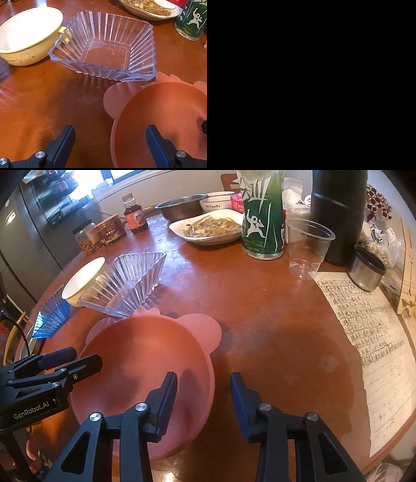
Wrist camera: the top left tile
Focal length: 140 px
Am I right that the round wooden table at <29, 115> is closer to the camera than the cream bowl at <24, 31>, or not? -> yes
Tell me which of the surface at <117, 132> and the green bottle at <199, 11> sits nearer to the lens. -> the surface at <117, 132>
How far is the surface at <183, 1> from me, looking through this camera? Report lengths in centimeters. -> 26.8 cm
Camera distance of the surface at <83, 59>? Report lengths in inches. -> 7.5 in
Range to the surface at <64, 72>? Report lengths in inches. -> 6.9 in
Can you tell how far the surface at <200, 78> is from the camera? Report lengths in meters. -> 0.193 m
